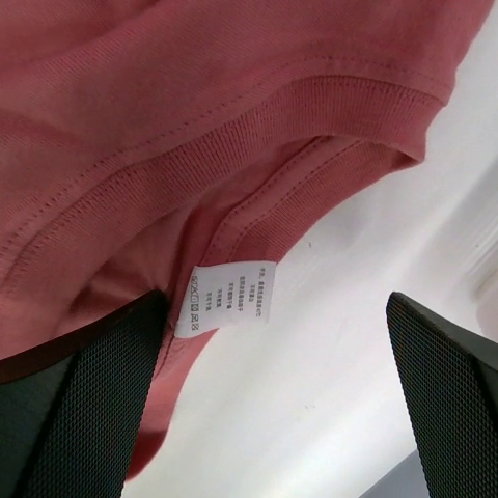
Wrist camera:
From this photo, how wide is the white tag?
3.1 cm
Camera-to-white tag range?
14.0 cm
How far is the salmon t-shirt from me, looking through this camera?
10.5 cm
